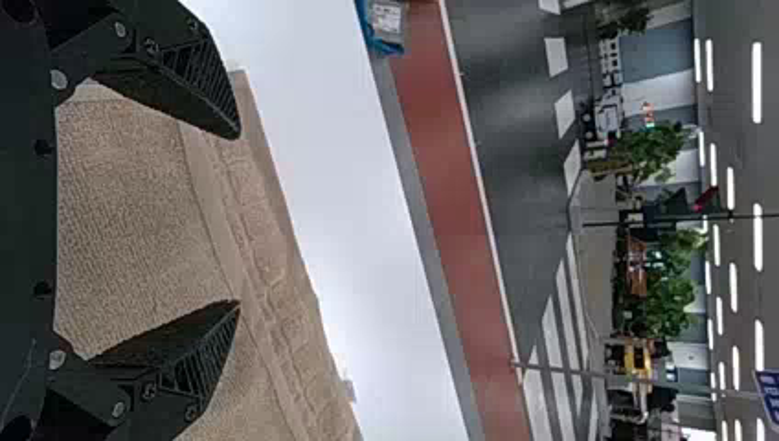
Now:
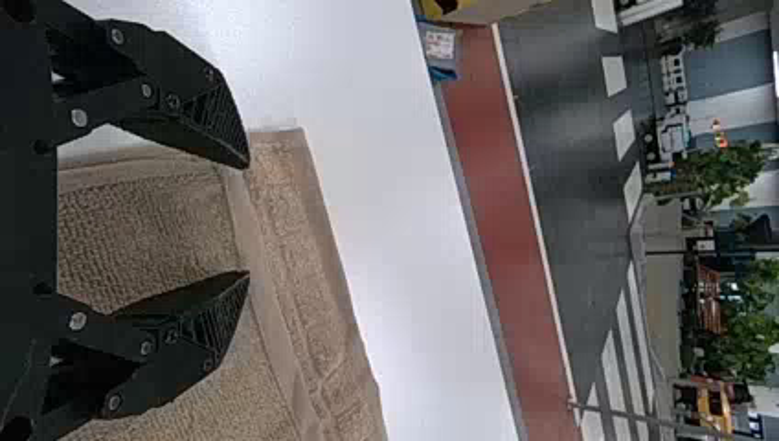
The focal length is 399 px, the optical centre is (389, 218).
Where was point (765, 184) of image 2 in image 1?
[684, 161]
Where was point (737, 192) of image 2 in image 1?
[661, 168]
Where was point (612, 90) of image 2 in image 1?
[554, 71]
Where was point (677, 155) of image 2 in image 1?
[611, 134]
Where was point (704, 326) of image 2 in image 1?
[632, 291]
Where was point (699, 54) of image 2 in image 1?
[632, 39]
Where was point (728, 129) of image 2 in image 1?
[655, 110]
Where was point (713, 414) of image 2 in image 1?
[637, 367]
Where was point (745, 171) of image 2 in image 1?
[668, 149]
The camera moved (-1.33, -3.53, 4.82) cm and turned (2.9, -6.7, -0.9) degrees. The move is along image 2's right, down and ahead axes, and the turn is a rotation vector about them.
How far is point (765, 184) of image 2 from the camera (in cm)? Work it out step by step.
In image 1: (684, 161)
Lens distortion: small
Corrected for the turn = (684, 161) rotated by (-2.9, 6.7, 0.9) degrees = (762, 182)
Parallax in x = 762 − 765 = -3 px, too small to triangulate
Depth ≈ 988.2 cm
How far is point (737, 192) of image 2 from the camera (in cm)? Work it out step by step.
In image 1: (661, 168)
Lens distortion: small
Corrected for the turn = (661, 168) rotated by (-2.9, 6.7, 0.9) degrees = (735, 190)
Parallax in x = 735 − 737 = -2 px, too small to triangulate
Depth ≈ 683.8 cm
